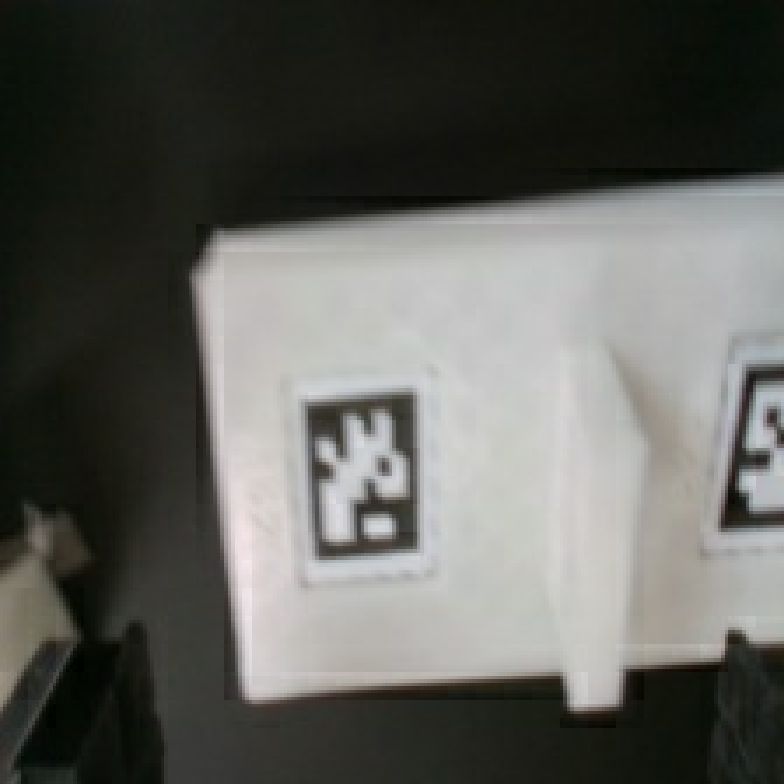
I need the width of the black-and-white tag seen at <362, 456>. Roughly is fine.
My estimate is 2 cm.

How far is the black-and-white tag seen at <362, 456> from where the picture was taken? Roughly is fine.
It's 10 cm away.

